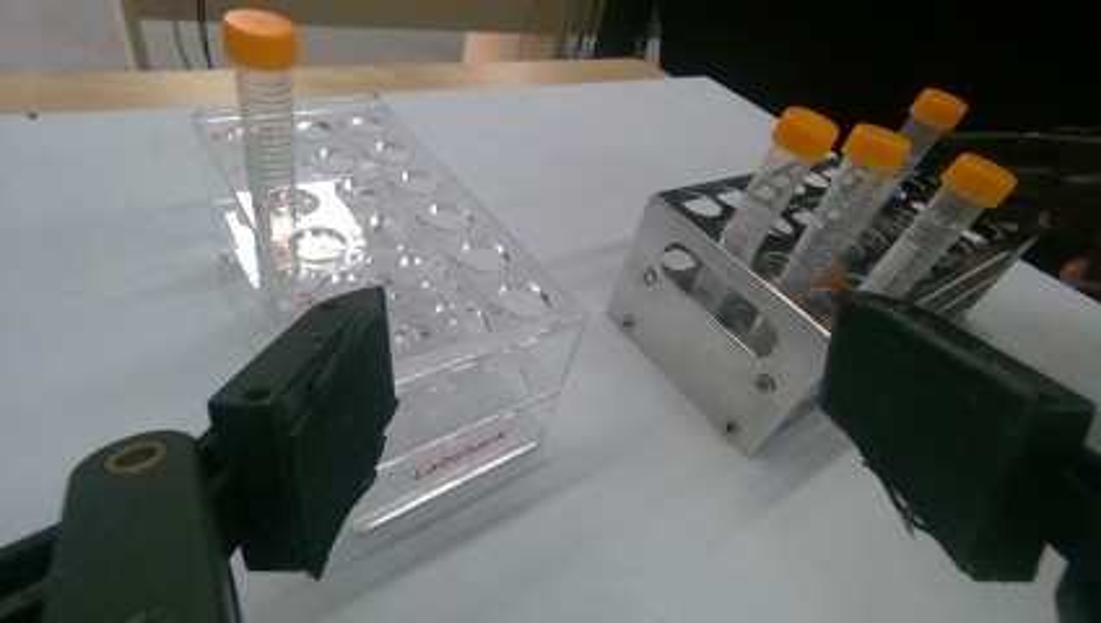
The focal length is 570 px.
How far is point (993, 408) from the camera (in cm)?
6.7
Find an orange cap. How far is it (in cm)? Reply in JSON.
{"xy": [258, 32], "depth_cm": 16.5}
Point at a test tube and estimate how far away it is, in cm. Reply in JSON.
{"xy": [876, 149], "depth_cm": 20.4}
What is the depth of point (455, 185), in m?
0.22
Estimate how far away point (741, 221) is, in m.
0.23
